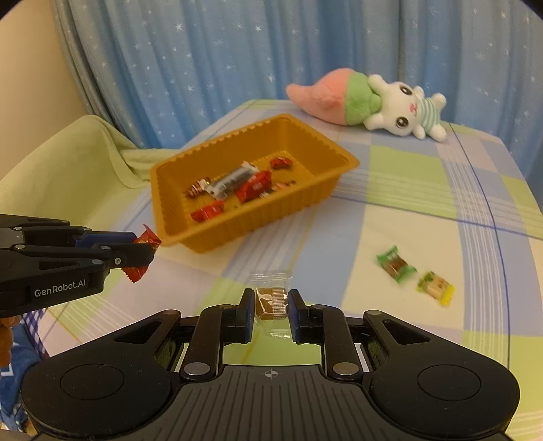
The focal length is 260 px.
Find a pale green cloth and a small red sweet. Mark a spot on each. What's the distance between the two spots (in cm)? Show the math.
Pale green cloth: at (85, 175), depth ≈ 97.2 cm
Small red sweet: at (259, 183), depth ≈ 36.7 cm
Difference in the image plane ≈ 91.2 cm
Depth difference = 97.2 - 36.7 = 60.5 cm
Distance = √(difference in the image plane² + depth difference²) = √(91.2² + 60.5²) = 109.4 cm
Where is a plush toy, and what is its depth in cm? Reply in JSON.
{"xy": [345, 97], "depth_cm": 44.1}
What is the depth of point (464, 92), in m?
0.47
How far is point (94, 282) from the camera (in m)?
0.12
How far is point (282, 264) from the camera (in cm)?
30.4
